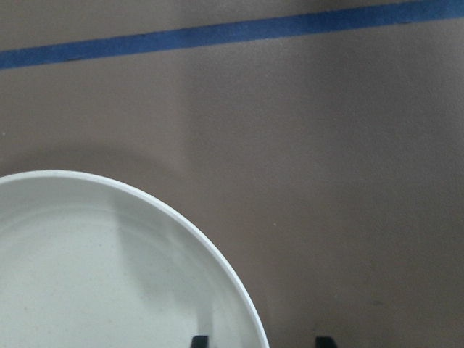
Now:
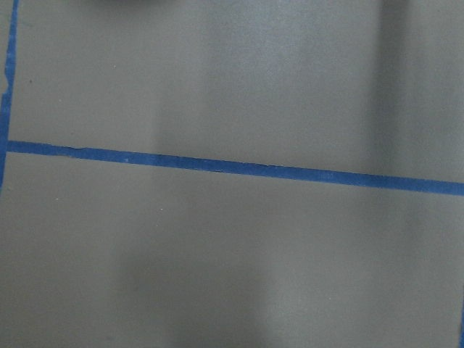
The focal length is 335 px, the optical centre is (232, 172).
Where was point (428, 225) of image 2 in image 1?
[418, 78]
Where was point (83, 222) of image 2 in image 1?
out of view
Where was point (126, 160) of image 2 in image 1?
out of view
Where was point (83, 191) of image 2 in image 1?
out of view
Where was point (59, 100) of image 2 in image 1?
out of view
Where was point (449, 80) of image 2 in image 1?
out of view
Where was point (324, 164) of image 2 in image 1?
[233, 15]
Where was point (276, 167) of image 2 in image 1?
[160, 35]
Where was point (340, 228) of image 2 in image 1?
[275, 111]
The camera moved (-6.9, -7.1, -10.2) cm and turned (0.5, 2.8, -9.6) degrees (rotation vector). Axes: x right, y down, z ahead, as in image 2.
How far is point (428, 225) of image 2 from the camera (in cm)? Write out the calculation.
In image 1: (418, 78)
Lens distortion: small
Corrected for the turn = (418, 78) rotated by (-0.5, -2.8, 9.6) degrees = (409, 114)
Disparity in y = 114 - 225 = -111 px
Pixels from centre = 114 - 172 = -58 px
Depth = (focal length * move down - pixels from centre * move ahead) / disparity = (335 * (-7.1) - (-58) * (-10.2)) / (-111) = (-2378.5 - 591.6) / (-111) = -2970.1 / (-111) = 26.8 cm
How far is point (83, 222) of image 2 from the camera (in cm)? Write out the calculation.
In image 1: out of view, so can't triangulate
Depth ≈ 28.6 cm
